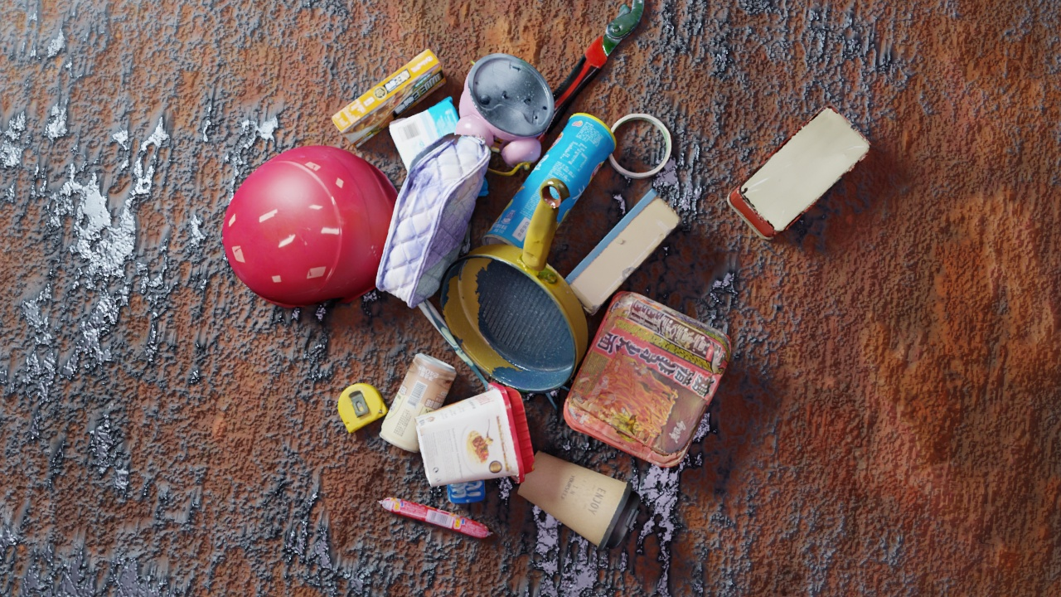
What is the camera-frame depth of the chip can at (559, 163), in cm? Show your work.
Edge pixels: (601, 120), (510, 245)
Actual size across the view ≈ 19.3 cm
Size in pixels = √((601 - 510)² + (245 - 120)²) = 155 px
Focal length ≈ 760 px
Distance = focal length · actual size / size in pixels = 760 · 19.3 / 155 = 94.6 cm
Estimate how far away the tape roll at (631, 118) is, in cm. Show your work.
Edge pixels: (640, 113), (640, 179)
Actual size across the view ≈ 8.7 cm
Size in pixels = 179 - 113 = 66 px
Distance = focal length · actual size / size in pixels = 760 · 8.7 / 66 = 100.2 cm
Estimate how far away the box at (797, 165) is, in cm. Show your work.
Edge pixels: (746, 222), (852, 124)
Actual size across the view ≈ 18.4 cm
Size in pixels = √((852 - 746)² + (222 - 124)²) = 144 px
Distance = focal length · actual size / size in pixels = 760 · 18.4 / 144 = 97.1 cm
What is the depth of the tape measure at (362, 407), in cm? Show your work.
Edge pixels: (339, 416), (380, 394)
Actual size across the view ≈ 6.1 cm
Size in pixels = √((380 - 339)² + (416 - 394)²) = 47 px
Distance = focal length · actual size / size in pixels = 760 · 6.1 / 47 = 98.6 cm
